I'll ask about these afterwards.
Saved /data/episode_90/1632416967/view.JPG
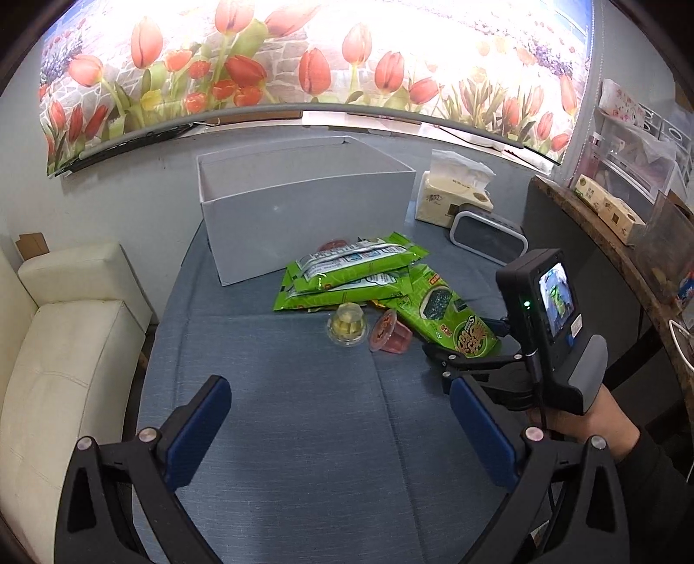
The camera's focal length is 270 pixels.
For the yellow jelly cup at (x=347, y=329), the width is 40 mm.
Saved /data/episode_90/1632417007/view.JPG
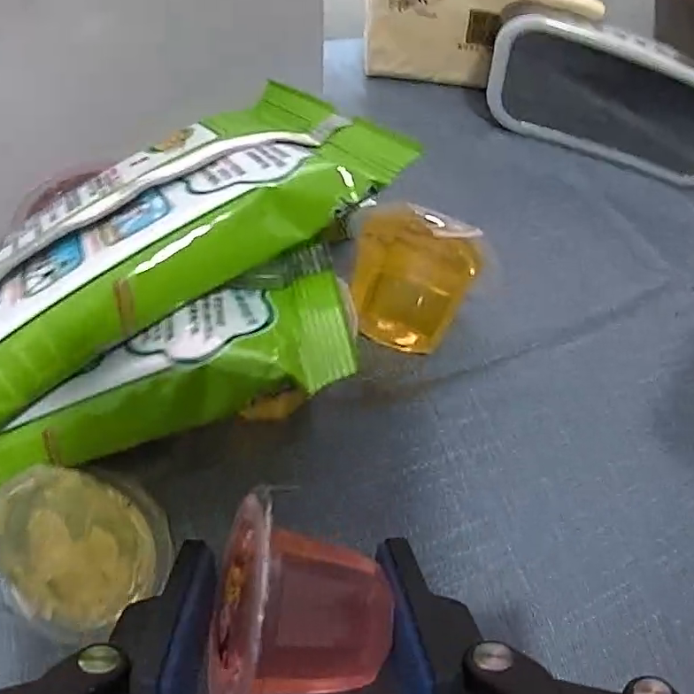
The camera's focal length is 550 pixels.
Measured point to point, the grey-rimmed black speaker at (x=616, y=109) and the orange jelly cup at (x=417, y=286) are 188 mm apart.
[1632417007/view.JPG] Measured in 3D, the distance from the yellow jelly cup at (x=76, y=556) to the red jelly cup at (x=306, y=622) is 54 mm.
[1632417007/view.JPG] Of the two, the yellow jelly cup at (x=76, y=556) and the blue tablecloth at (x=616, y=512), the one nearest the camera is the yellow jelly cup.
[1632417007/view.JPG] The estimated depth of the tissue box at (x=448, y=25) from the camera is 236 mm.
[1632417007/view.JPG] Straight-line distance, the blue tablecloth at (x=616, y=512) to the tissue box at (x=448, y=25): 263 mm.
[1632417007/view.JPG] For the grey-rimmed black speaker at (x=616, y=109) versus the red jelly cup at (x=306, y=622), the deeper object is the grey-rimmed black speaker.
